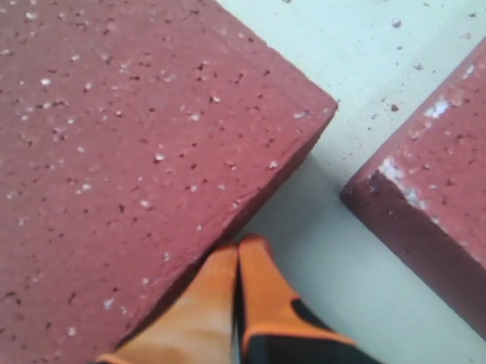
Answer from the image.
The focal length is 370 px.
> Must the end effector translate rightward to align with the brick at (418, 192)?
Yes.
